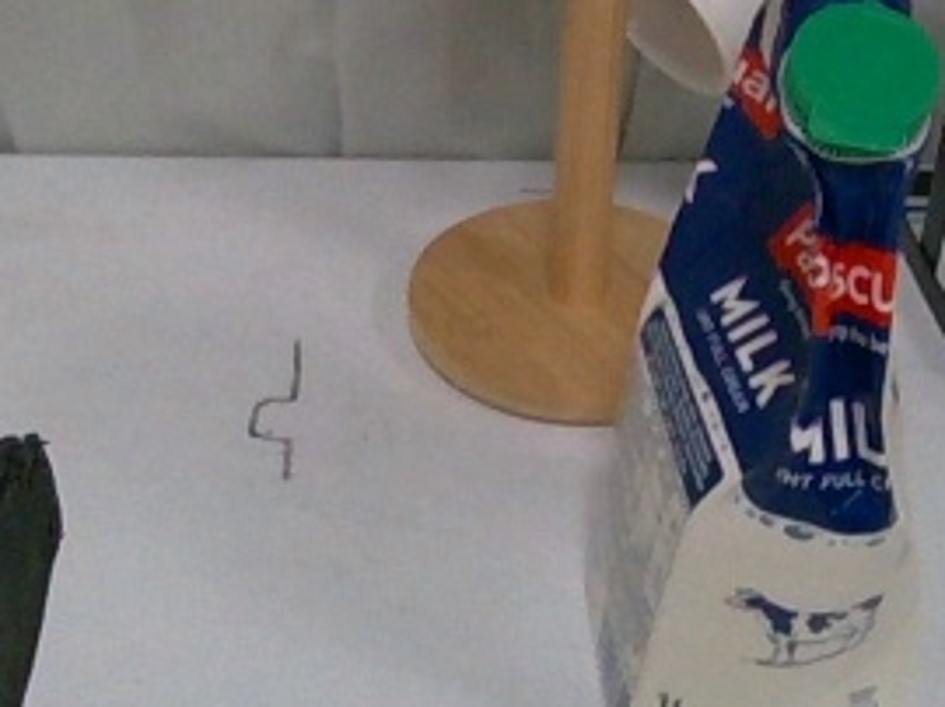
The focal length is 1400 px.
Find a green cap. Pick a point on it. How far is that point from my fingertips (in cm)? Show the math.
Where the fingertips would meet: at (595, 452), depth ≈ 10.2 cm
Green cap: at (859, 64), depth ≈ 28.1 cm
Forward = object depth − fingertip depth = 28.1 − 10.2 = 17.9 cm
Right of the fingertips ≈ 6.9 cm
Down from the fingertips ≈ -4.0 cm
Total distance = √(forward² + right² + down²) = √(17.9² + 6.9² + (-4.0)²) = 19.6 cm
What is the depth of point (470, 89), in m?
0.60
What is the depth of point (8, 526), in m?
0.09
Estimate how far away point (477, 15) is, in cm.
56.9
